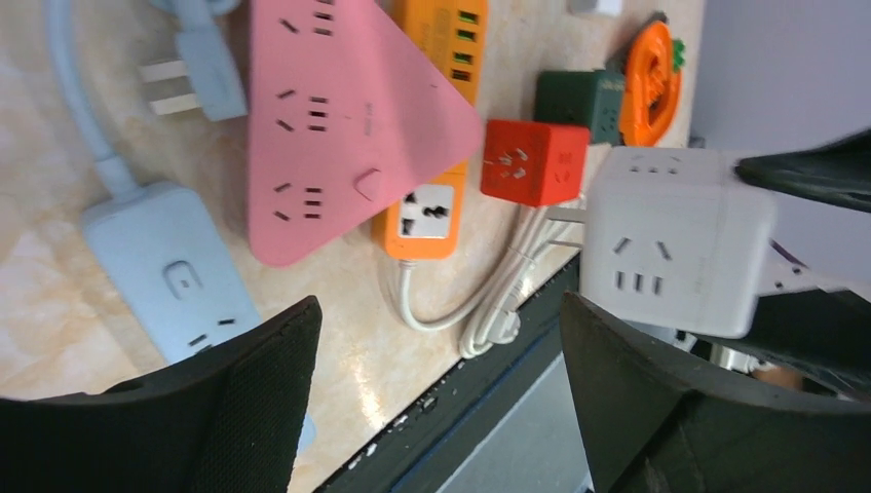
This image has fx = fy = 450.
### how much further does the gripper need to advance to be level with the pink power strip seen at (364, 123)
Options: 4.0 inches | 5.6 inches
4.0 inches

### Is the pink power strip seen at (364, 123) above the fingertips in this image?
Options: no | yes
yes

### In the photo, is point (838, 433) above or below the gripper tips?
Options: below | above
below

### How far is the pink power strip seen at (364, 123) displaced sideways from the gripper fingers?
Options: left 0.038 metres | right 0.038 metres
left 0.038 metres

